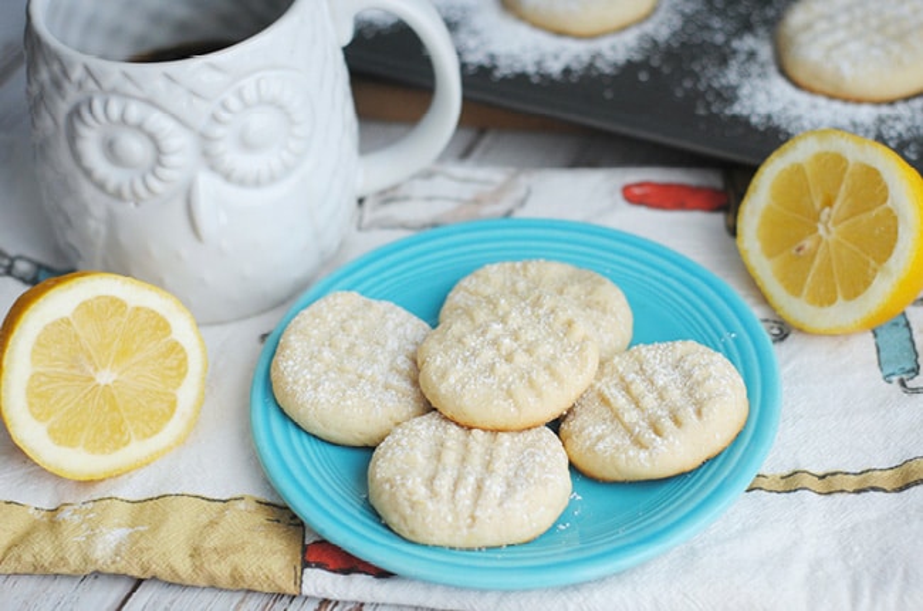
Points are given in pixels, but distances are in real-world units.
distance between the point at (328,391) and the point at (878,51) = 0.268m
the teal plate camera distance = 0.468m
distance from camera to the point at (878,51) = 0.609m
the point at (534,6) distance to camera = 0.652m
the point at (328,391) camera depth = 0.490m
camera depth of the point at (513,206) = 0.610m
